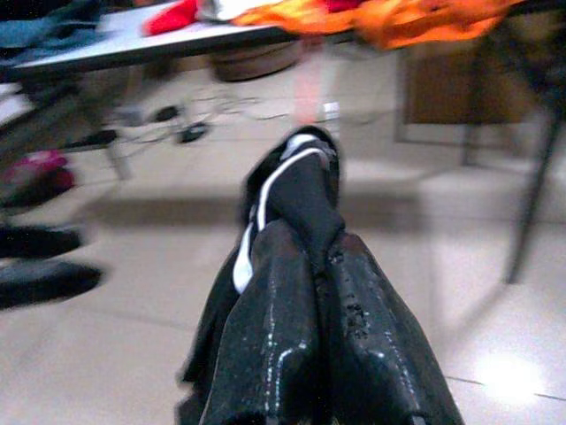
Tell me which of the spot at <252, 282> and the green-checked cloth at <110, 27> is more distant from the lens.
No green-checked cloth in view
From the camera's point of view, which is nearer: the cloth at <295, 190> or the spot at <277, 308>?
spot at <277, 308>
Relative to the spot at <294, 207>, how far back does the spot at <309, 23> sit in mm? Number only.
526
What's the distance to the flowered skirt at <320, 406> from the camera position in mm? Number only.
No flowered skirt in this image
